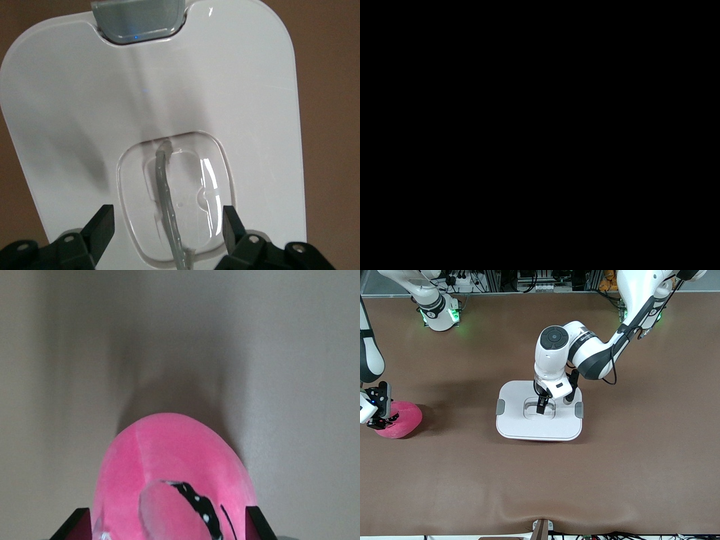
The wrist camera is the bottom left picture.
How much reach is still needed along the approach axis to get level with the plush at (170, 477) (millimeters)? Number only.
20
